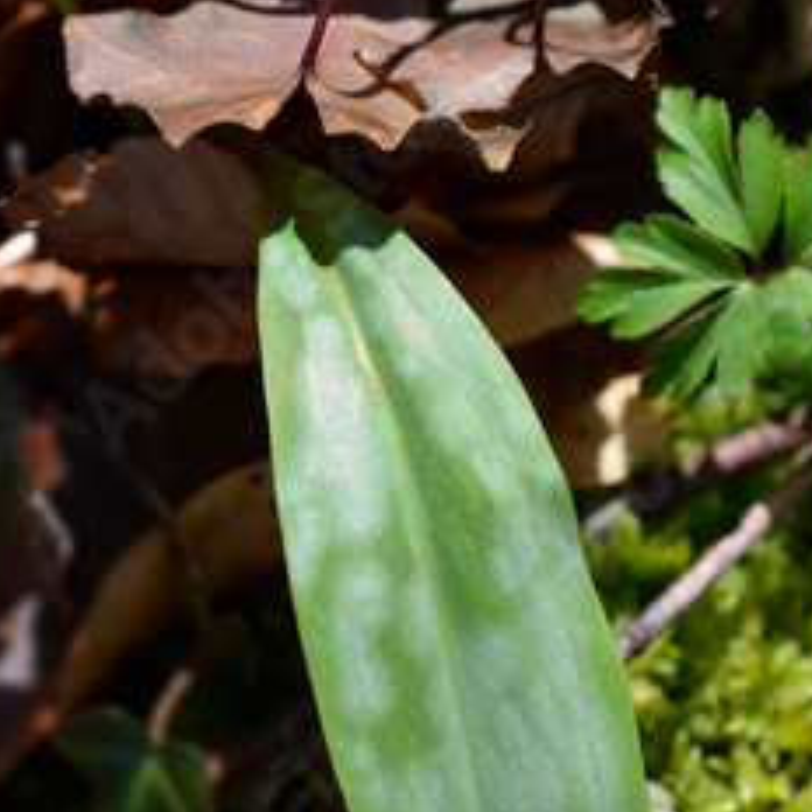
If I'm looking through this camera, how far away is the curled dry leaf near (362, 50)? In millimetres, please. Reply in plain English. Approximately 231 mm.
